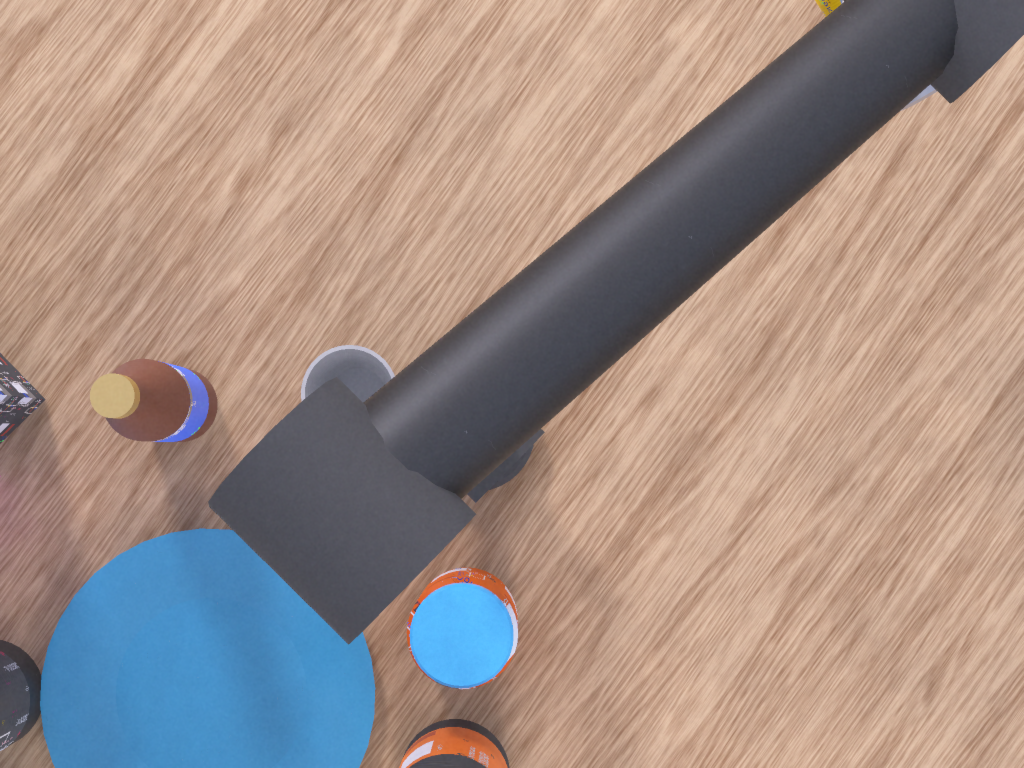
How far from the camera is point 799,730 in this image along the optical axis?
1.342m

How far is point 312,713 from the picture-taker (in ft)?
4.386

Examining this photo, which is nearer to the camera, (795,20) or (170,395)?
(170,395)

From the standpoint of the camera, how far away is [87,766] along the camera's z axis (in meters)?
1.327

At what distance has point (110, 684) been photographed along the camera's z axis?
4.391ft

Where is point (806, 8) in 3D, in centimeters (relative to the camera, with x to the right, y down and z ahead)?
(24.0, -30.6, 136.5)

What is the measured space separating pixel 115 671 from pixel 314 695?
0.527 ft

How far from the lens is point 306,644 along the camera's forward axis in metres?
1.338

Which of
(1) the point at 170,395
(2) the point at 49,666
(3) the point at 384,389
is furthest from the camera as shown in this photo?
(2) the point at 49,666

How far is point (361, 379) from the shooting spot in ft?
4.427

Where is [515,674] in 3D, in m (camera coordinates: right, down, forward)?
(0.003, 0.233, 1.344)

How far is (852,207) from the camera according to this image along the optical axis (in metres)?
1.359

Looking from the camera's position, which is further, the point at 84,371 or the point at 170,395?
the point at 84,371

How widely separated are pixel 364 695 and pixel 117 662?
0.659 ft

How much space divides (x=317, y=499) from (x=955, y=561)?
841mm

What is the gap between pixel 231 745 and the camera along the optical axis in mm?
1338

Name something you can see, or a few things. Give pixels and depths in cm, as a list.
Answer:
- bottle (155, 401): 117.9 cm
- plate (201, 666): 134.0 cm

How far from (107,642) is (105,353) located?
23.2 cm
